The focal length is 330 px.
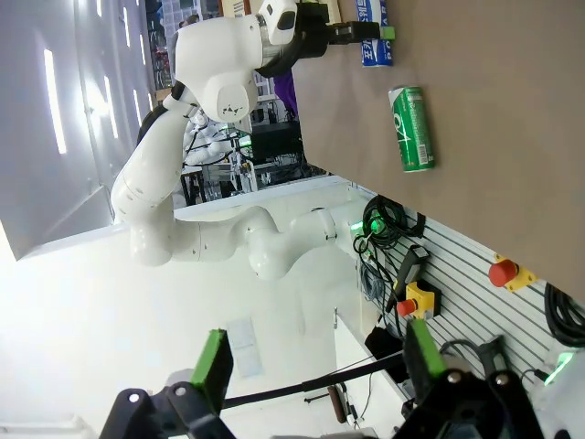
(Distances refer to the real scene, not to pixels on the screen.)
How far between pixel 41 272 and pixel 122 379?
1.962ft

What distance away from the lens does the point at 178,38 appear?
1.194ft

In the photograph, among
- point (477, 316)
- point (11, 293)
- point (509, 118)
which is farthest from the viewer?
point (11, 293)

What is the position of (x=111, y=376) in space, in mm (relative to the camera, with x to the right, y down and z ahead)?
(-787, 668, 1284)

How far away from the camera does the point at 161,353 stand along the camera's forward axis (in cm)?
128.4

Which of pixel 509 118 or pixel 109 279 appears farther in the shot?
pixel 109 279

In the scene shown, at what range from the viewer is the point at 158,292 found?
1.21 m

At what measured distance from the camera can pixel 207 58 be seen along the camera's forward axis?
0.38 m

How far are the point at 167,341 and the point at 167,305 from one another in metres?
0.17

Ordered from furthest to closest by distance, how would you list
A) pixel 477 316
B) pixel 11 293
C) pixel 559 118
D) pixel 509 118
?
1. pixel 11 293
2. pixel 477 316
3. pixel 509 118
4. pixel 559 118

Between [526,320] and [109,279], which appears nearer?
[526,320]

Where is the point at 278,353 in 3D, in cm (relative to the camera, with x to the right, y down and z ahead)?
(-2.4, 52.2, 135.1)

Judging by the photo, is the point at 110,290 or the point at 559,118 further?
the point at 110,290

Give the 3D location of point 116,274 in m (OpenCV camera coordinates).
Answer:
(-0.645, 0.171, 1.169)

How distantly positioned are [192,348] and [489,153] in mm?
1279

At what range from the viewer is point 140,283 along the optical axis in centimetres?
118.8

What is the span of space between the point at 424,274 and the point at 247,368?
927mm

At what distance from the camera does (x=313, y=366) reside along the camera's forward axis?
139.7 cm

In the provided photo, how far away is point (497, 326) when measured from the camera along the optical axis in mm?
507

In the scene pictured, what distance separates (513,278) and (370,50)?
43.1 cm

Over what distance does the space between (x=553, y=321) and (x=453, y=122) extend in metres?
0.33

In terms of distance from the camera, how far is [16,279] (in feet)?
3.65

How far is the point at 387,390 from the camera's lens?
903mm
